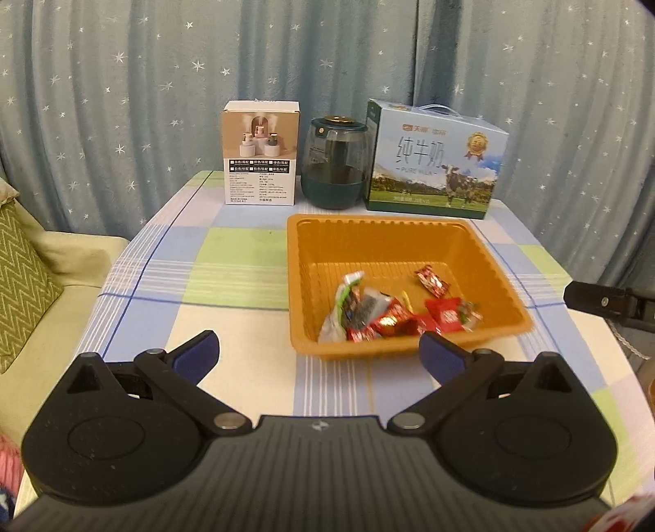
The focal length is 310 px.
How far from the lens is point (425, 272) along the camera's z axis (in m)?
0.404

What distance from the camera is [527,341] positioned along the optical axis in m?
0.339

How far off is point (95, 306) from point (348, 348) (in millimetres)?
338

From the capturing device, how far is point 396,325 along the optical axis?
0.314m

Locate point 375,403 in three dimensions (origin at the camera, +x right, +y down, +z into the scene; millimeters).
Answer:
(56, 144, 275)

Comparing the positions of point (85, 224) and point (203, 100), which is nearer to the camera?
point (203, 100)

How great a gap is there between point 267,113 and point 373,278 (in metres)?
0.324

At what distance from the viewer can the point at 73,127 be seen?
0.645 metres

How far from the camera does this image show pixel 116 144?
2.191 feet

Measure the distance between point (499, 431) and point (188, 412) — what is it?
0.231 feet

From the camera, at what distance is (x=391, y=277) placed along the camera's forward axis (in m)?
0.422

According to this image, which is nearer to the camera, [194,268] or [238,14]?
[194,268]

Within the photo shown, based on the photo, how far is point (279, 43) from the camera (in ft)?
1.850

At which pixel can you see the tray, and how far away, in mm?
(470,273), 396 mm

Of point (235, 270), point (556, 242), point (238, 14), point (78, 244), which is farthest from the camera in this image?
point (556, 242)

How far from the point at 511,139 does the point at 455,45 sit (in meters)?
0.307

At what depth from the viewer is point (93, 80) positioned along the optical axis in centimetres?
55.8

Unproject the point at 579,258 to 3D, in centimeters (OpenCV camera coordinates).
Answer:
(105.6, 0.1, 89.9)

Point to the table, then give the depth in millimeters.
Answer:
(229, 266), 420 millimeters
